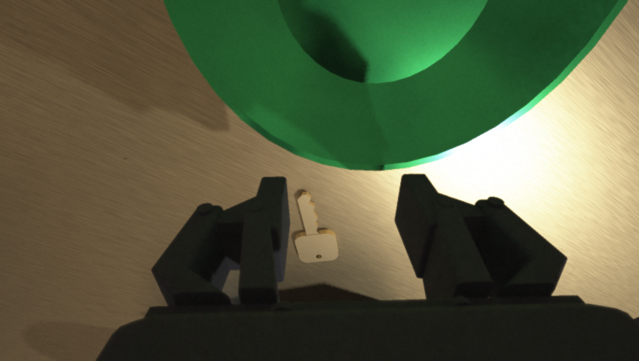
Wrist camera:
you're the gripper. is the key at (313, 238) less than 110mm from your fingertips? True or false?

True.

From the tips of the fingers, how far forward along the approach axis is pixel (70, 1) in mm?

38mm in the pointing direction.

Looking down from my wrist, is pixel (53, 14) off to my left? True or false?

True.

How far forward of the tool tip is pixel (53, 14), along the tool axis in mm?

About 39mm.

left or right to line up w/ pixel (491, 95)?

Easy: right.

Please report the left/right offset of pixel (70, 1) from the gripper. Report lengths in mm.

Estimate: 102mm to the left.

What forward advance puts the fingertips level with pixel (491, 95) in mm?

I'd say 20mm.

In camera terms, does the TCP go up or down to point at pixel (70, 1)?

Head up to aim at pixel (70, 1).

